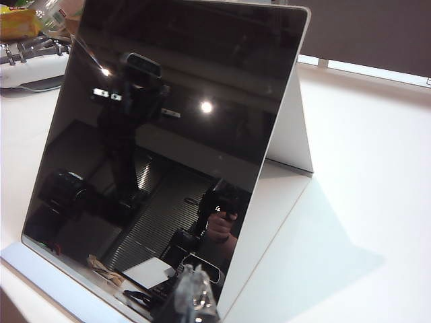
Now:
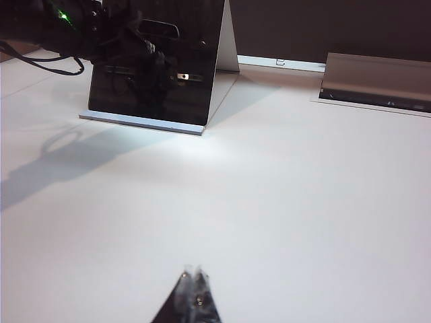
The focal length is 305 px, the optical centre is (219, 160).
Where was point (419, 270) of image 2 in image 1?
out of view
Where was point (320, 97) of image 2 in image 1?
out of view
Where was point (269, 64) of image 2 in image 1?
[412, 81]
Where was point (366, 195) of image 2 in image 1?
out of view
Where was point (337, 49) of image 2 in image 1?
out of view
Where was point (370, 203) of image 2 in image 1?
out of view
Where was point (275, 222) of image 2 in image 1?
out of view
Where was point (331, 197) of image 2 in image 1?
out of view
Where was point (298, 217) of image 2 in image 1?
out of view
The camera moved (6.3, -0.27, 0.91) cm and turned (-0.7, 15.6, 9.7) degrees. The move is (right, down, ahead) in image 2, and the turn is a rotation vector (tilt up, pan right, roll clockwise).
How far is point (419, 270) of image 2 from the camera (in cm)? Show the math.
Same point in image 1: out of view, so can't triangulate
Depth by eye ≈ 25.5 cm
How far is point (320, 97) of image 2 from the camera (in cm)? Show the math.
Same point in image 1: out of view, so can't triangulate
Depth by eye ≈ 55.4 cm
